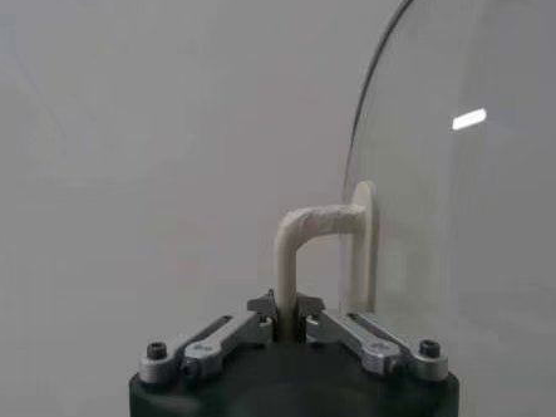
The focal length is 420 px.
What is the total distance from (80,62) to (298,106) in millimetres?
406

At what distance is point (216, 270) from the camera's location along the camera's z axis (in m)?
0.545

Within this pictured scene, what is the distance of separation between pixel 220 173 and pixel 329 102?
0.175m

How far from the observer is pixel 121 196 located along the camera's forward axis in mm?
618

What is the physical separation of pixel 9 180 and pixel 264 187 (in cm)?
47.4

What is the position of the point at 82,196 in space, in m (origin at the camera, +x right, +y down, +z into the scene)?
(-0.311, -0.019, 0.641)

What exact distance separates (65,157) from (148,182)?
17.6cm

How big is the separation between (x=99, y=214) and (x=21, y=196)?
17.4 centimetres

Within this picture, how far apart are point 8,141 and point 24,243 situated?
0.195m

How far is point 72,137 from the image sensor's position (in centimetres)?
66.9

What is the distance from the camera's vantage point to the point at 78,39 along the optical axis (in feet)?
2.309

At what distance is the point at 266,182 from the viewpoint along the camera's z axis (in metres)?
0.549

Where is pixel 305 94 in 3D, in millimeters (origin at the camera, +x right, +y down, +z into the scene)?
(36, -152, 558)

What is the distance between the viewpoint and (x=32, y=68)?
72.8 centimetres

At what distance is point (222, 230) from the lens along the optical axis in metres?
0.554

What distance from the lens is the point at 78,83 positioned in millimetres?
687

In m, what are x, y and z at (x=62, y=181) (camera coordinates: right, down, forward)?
(-0.354, -0.044, 0.659)

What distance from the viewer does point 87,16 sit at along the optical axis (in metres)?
0.707
